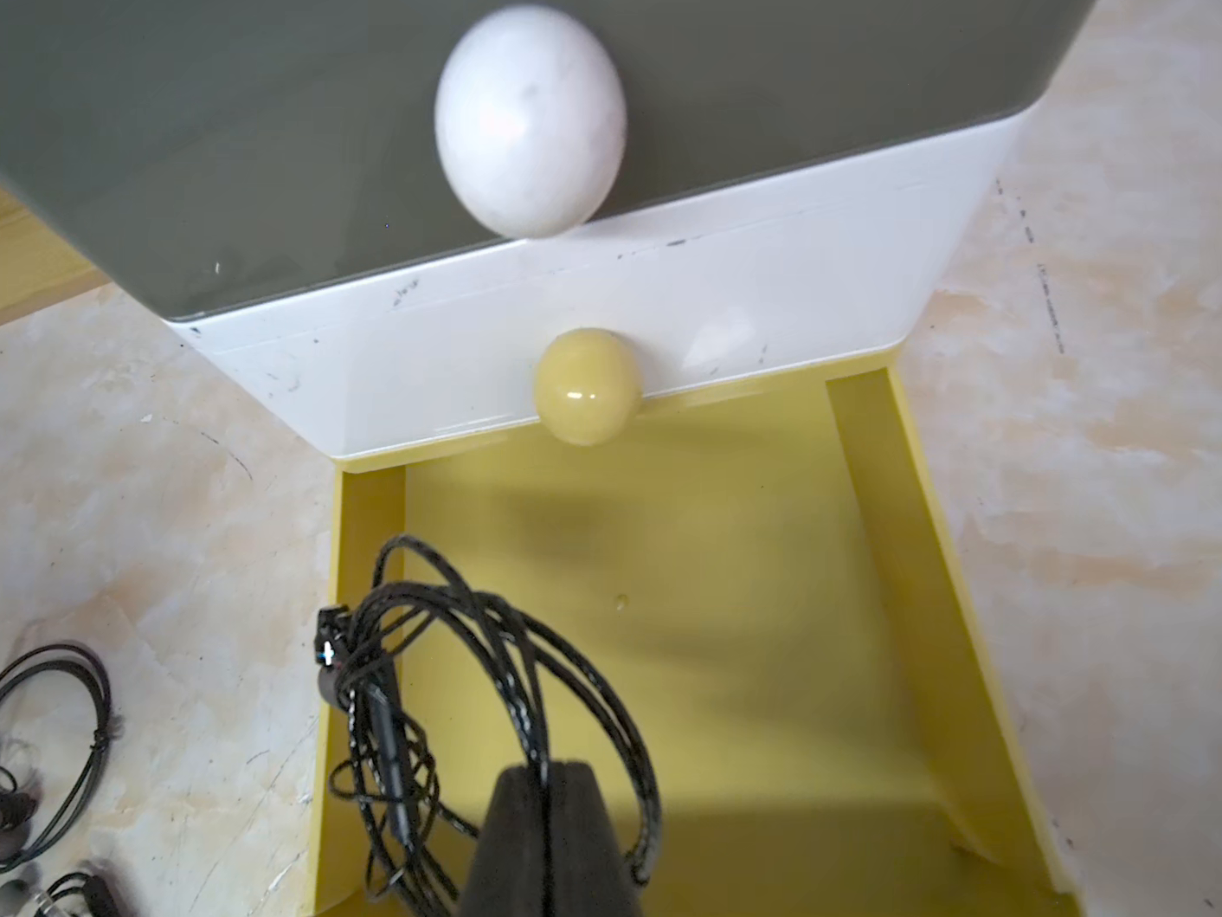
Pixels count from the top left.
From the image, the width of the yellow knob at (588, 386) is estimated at 2.8 cm.
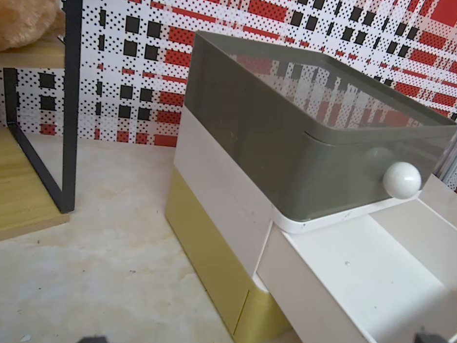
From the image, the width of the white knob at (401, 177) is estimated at 2.8 cm.
